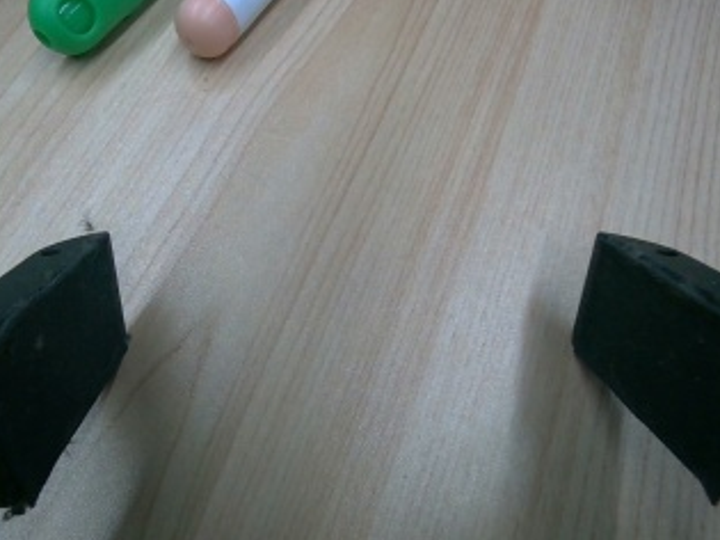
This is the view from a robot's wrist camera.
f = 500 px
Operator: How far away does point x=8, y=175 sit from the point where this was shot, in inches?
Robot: roughly 4.1 inches
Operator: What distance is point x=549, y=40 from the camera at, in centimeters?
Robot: roughly 13.4 centimeters
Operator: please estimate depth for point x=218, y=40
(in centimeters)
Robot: roughly 11.5 centimeters
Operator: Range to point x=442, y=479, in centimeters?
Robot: roughly 9.0 centimeters
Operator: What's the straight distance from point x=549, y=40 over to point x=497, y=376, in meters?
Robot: roughly 0.091 meters
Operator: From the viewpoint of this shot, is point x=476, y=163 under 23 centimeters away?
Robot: yes
